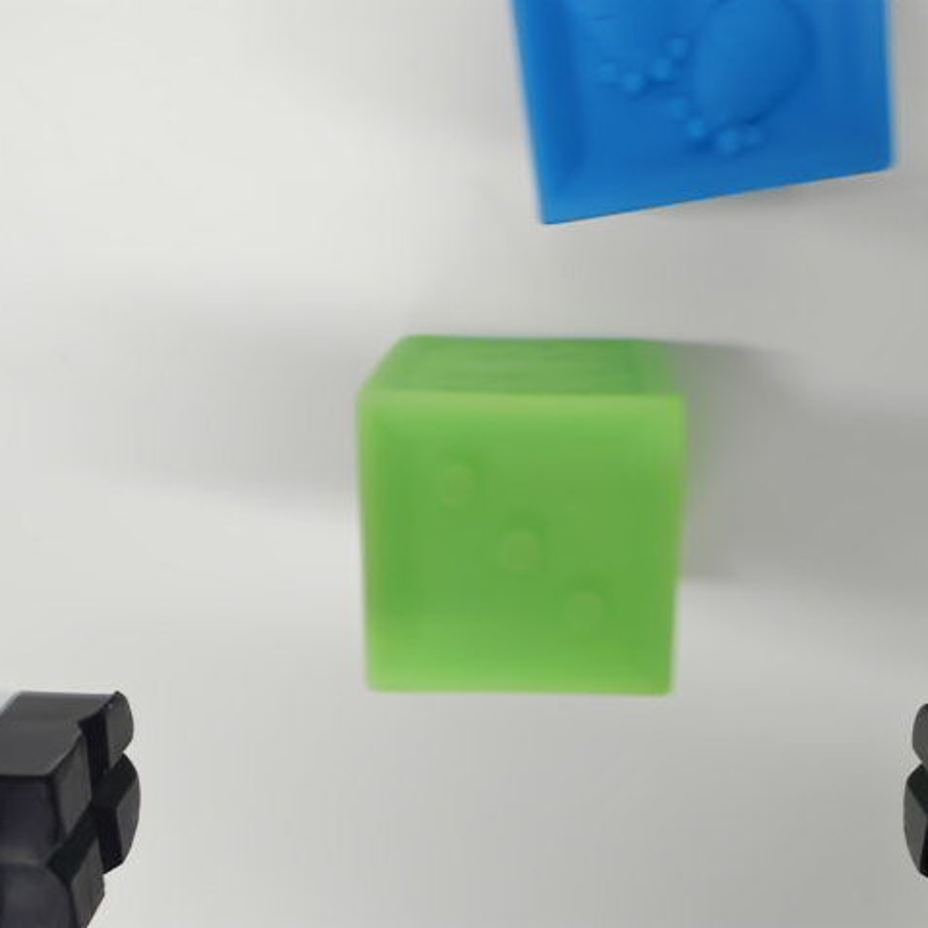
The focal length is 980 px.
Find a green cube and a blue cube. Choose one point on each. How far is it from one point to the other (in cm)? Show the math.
Green cube: at (521, 463), depth ≈ 15.8 cm
Blue cube: at (664, 101), depth ≈ 14.6 cm
Gap across the image ≈ 5.8 cm
Depth gap = 15.8 − 14.6 = 1.2 cm
Distance = √(gap across the image² + depth gap²) = √(5.8² + 1.2²) = 5.9 cm
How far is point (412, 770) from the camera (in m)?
0.233
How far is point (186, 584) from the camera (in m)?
0.219
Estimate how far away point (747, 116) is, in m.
0.146
